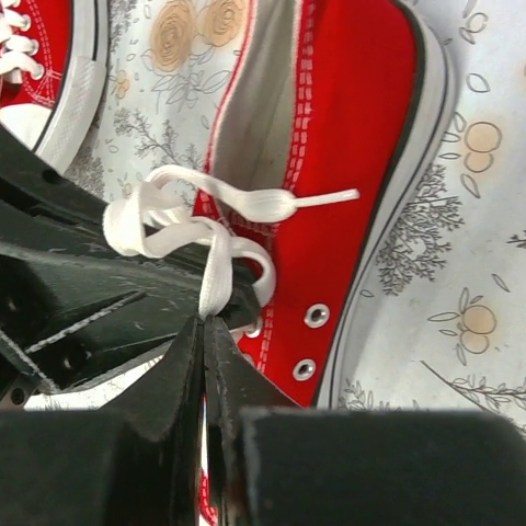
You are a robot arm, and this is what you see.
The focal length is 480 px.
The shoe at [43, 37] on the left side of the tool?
yes
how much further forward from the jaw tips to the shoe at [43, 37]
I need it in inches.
roughly 8.7 in
